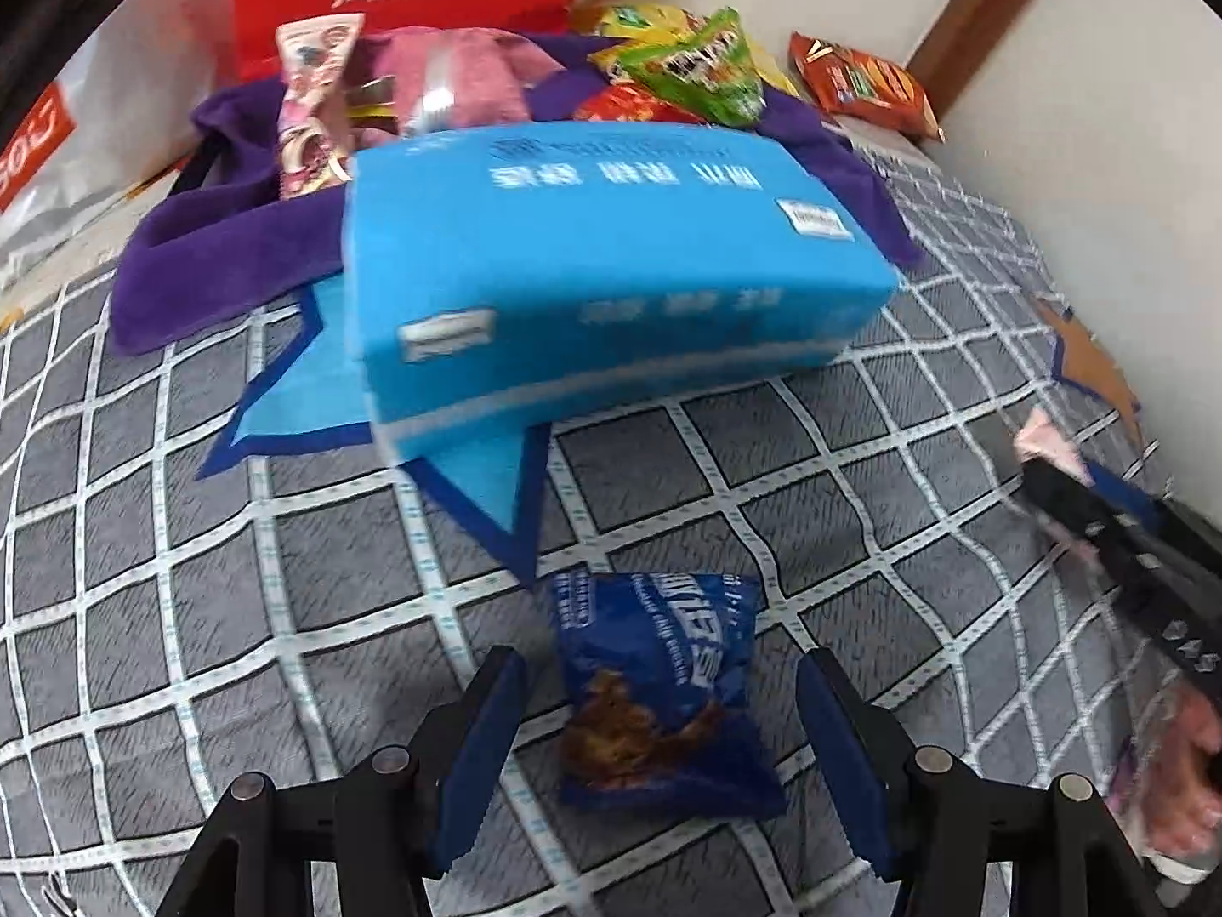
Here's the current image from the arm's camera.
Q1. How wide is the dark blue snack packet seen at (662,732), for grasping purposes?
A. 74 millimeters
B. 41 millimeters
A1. B

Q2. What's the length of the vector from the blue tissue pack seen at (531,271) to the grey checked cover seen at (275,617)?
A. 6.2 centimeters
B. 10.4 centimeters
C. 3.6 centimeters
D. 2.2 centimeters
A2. B

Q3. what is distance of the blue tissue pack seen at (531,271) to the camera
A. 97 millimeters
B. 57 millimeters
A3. A

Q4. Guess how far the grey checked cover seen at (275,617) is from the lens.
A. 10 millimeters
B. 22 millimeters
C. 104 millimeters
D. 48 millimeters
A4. C

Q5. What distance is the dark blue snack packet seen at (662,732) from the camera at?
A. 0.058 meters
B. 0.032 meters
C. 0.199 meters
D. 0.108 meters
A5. D

